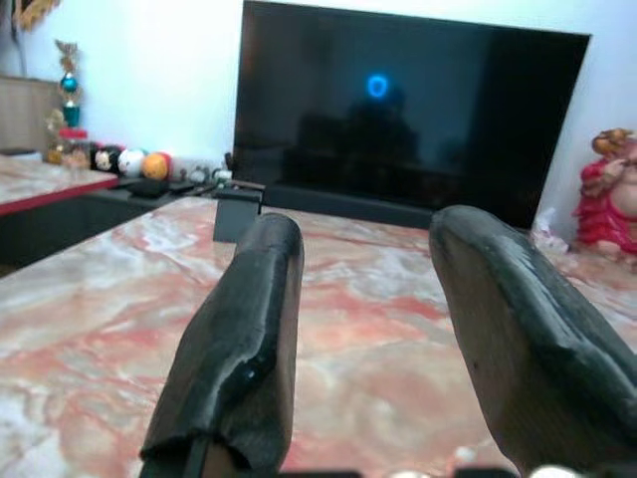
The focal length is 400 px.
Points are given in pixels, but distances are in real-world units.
Point 523,243 and point 289,227 are 4.8 cm apart.
Relative to the camera, point 365,416 sits at a depth of 29.8 cm.
Of point 331,426 and point 588,237, the one nearer the lens is point 331,426.
